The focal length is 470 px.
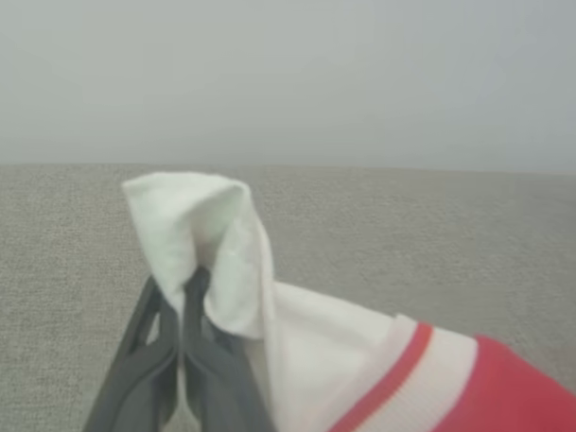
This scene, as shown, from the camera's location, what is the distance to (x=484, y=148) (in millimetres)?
641

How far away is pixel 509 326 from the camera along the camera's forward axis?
0.814 feet

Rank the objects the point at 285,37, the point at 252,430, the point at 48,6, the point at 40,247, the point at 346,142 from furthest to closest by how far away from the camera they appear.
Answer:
the point at 346,142 → the point at 285,37 → the point at 48,6 → the point at 40,247 → the point at 252,430

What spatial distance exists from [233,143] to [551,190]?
304 millimetres

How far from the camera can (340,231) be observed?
0.971ft

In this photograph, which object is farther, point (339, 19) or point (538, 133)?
point (538, 133)

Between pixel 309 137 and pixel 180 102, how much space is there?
15.6cm

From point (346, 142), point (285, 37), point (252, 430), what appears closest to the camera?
point (252, 430)

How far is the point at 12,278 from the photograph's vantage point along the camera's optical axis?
0.679 ft

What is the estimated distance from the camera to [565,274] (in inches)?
11.73

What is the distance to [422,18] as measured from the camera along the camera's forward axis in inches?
20.50

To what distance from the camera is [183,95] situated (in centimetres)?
48.7

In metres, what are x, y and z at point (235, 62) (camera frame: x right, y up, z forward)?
(-0.055, 0.158, 0.485)

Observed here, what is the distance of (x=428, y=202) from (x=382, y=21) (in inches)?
9.68

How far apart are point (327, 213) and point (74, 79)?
30.5 centimetres

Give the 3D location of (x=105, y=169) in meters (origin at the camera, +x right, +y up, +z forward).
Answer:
(-0.136, 0.036, 0.333)

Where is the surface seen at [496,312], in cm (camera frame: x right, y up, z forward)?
(10.5, -5.0, 25.5)

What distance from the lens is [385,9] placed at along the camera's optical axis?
50.4 cm

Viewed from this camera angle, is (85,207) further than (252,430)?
Yes

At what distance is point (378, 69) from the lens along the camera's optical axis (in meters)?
0.537

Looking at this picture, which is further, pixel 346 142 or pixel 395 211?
pixel 346 142

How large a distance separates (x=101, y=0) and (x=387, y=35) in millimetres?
291

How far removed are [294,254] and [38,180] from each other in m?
0.191
